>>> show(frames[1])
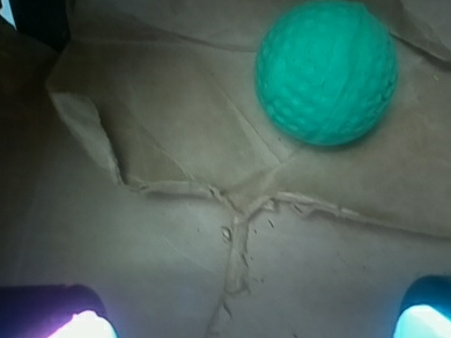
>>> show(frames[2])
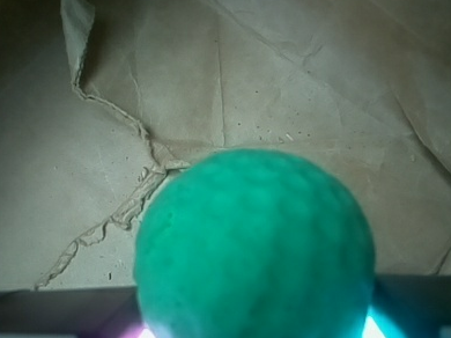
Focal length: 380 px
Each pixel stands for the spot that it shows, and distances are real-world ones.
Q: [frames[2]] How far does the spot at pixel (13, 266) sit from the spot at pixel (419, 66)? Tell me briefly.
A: ~14.7 cm
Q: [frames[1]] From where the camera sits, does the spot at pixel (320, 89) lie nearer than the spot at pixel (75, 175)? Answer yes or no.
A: Yes.
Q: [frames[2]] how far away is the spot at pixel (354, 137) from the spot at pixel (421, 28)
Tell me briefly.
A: Approximately 3.9 cm.
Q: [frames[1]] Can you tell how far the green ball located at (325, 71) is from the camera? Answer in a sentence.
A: The green ball located at (325, 71) sits about 9.5 cm away.
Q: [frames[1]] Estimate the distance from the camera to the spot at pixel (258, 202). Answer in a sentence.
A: The depth is 11.9 cm.
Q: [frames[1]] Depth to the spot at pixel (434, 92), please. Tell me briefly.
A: 12.7 cm, roughly.
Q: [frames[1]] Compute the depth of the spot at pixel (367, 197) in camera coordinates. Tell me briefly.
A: Depth: 11.5 cm.
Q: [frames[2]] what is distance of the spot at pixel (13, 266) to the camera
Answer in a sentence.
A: I'd say 12.9 cm.
